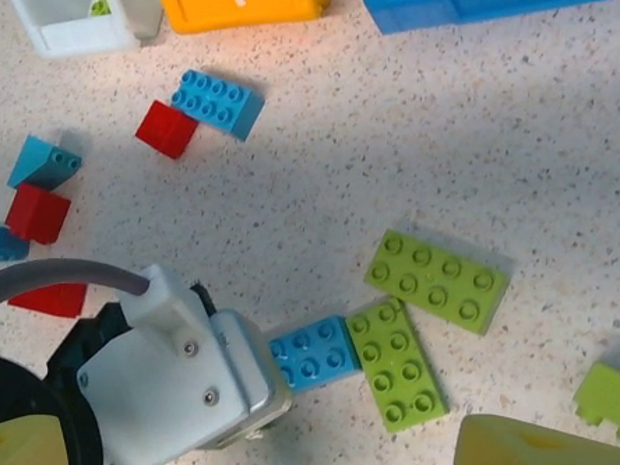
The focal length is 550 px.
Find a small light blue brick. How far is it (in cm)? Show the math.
Location: (314, 355)
Opposite edges: (304, 327), (326, 381)
Size in pixels = sqrt((326 - 304)^2 + (381 - 327)^2) = 58 px
Real size ≈ 3.1 cm
Distance from the camera = focal length * real size / size in pixels = 550 * 3.1 / 58 = 29.4 cm
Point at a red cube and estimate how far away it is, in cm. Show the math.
Location: (35, 215)
Opposite edges: (12, 206), (61, 224)
Size in pixels = sqrt((61 - 12)^2 + (224 - 206)^2) = 52 px
Real size ≈ 4.2 cm
Distance from the camera = focal length * real size / size in pixels = 550 * 4.2 / 52 = 44.4 cm
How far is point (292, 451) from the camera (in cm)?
31.0
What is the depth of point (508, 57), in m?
0.297
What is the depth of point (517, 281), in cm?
26.9
